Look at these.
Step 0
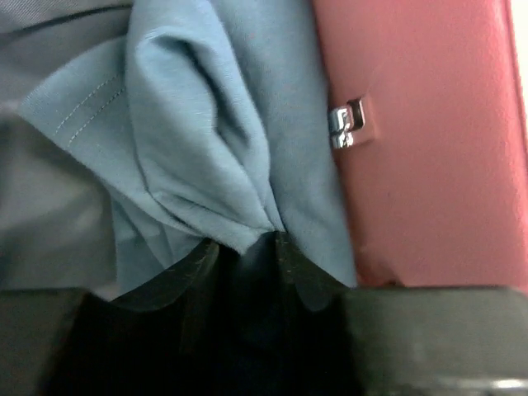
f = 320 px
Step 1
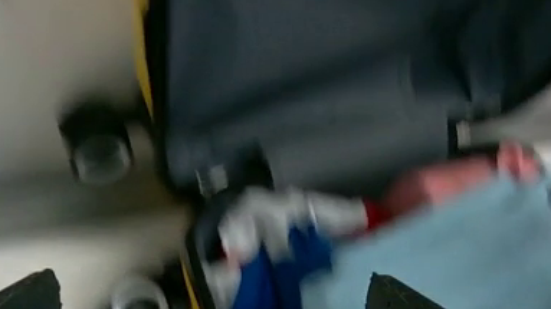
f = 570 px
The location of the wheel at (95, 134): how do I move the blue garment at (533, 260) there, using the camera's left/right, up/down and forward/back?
left by 13.0 inches, up by 3.9 inches, forward by 1.8 inches
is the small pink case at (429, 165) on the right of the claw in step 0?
yep
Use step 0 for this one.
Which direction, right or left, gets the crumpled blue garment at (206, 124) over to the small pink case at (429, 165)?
right
